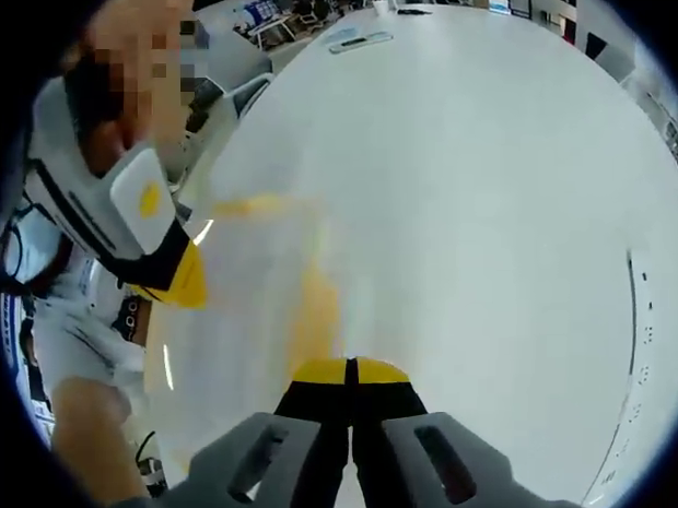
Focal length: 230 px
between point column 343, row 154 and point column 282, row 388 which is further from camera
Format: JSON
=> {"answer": "point column 343, row 154"}
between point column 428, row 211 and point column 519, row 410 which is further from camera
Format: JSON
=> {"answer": "point column 428, row 211"}
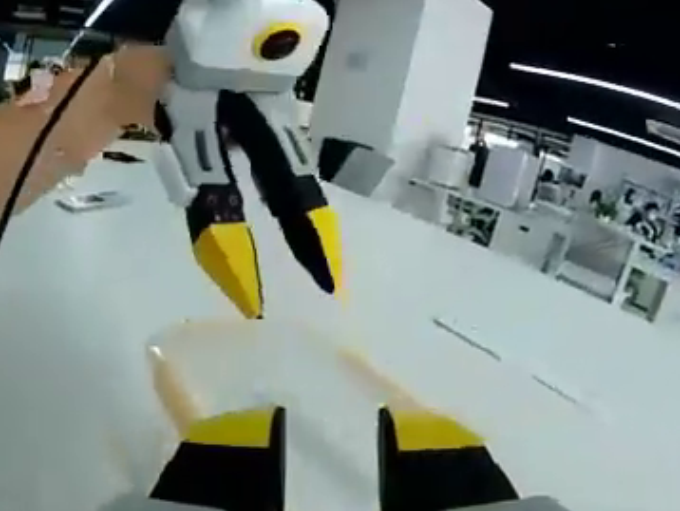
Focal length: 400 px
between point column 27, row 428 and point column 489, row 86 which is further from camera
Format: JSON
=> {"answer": "point column 489, row 86"}
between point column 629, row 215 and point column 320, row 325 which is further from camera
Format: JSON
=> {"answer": "point column 629, row 215"}
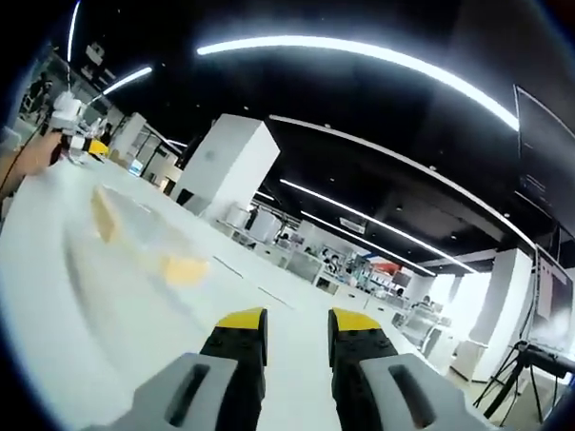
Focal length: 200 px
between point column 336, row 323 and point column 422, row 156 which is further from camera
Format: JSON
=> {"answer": "point column 422, row 156"}
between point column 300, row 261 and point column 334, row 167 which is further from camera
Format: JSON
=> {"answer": "point column 334, row 167"}
